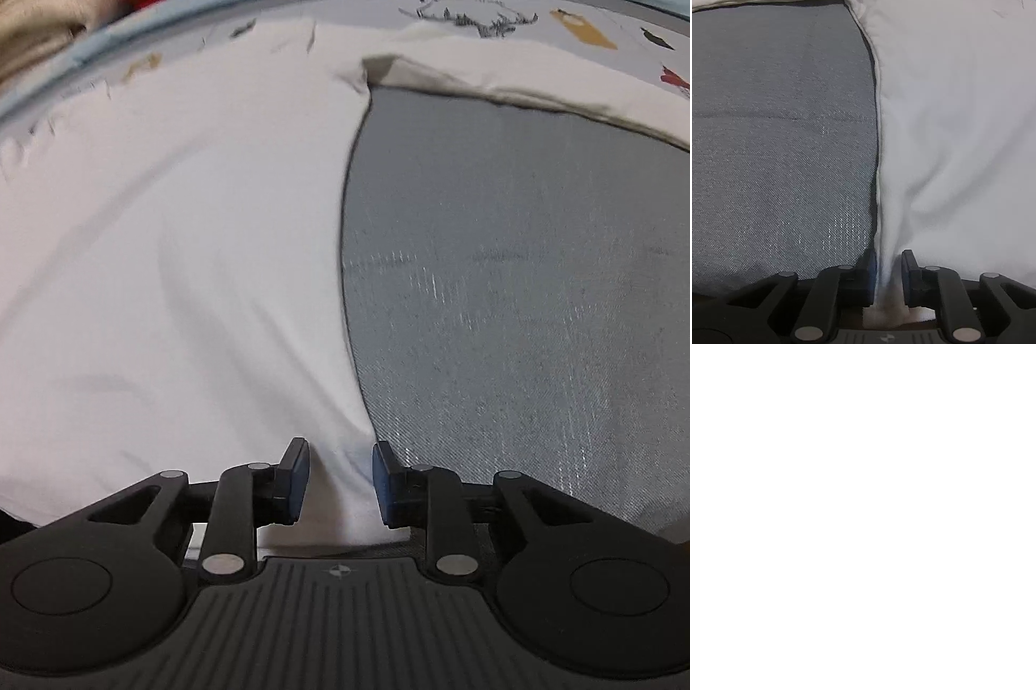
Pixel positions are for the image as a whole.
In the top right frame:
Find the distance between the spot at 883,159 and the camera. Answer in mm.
about 192 millimetres

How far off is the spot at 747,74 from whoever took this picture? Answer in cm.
about 21.8 centimetres

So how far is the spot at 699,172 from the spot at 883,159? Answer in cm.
about 13.8 centimetres

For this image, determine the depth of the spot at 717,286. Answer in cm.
about 14.6 centimetres

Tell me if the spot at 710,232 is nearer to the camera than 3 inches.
no

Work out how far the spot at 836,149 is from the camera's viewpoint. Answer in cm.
about 19.7 centimetres

